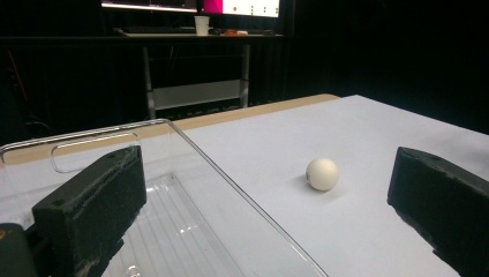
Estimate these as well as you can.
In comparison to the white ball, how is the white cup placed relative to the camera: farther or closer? farther
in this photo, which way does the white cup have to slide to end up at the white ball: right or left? right
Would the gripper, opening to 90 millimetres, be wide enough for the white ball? yes
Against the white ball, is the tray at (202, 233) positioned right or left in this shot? left
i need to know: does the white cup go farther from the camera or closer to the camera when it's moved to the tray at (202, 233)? closer
